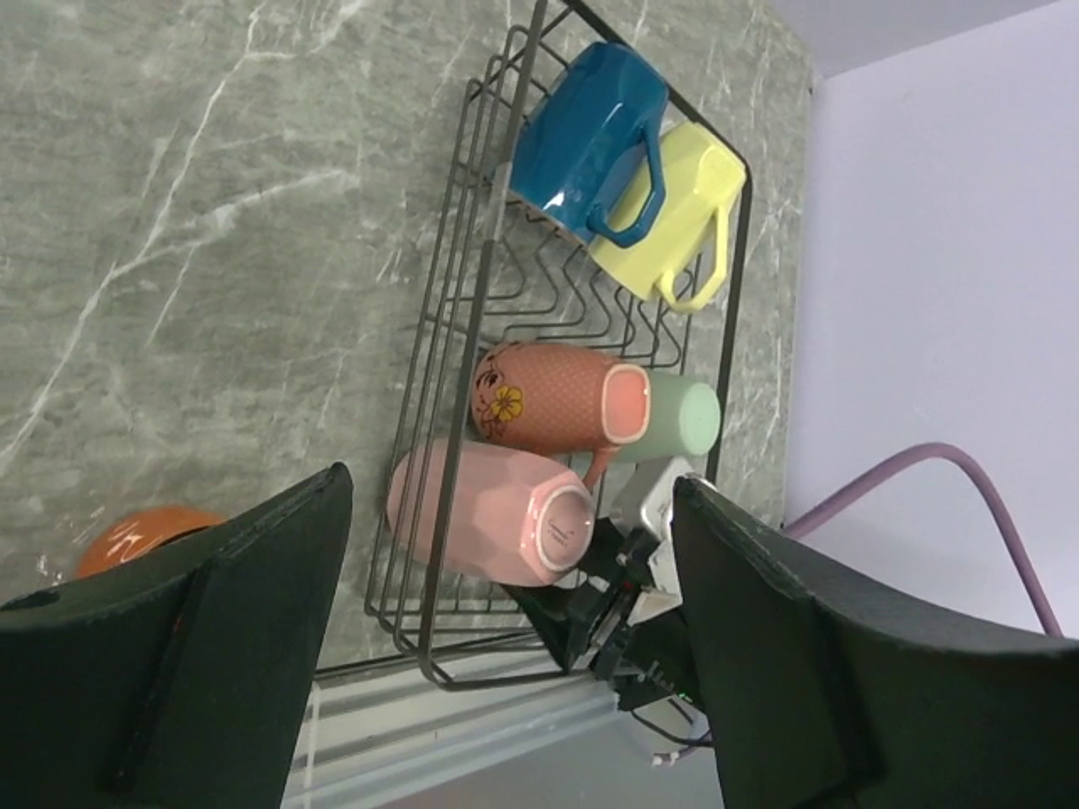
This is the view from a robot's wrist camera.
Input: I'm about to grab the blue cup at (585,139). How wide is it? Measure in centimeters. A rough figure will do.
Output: 9 centimeters.
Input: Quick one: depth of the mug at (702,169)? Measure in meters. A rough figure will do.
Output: 0.44 meters.
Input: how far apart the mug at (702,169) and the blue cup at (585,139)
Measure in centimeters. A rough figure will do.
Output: 9 centimeters.
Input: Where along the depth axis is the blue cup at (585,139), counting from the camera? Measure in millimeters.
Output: 400 millimeters.
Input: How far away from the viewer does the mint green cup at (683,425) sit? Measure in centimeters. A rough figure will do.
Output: 45 centimeters.
